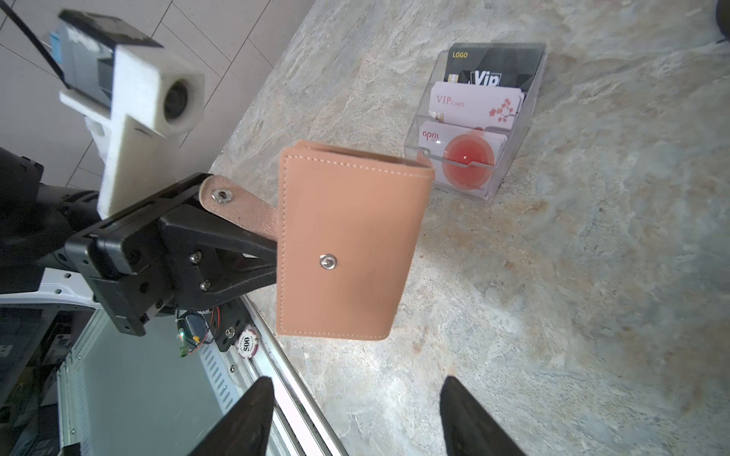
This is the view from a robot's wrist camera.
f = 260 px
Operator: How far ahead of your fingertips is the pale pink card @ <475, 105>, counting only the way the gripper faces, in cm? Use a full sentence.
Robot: Ignoring sideways offset, the pale pink card @ <475, 105> is ahead of the fingertips along the gripper's pointing direction by 23.0 cm.
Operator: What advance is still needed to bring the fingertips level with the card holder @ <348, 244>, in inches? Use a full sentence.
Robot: Looking down the gripper's axis, the fingertips are behind the card holder @ <348, 244> by 2.2 in.
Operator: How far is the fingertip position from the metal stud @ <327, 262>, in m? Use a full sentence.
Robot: The gap from the gripper tips to the metal stud @ <327, 262> is around 0.060 m.
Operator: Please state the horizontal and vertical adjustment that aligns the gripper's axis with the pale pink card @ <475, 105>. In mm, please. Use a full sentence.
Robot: The alignment correction needed for the pale pink card @ <475, 105> in the tool frame is 121 mm to the right and 88 mm up.
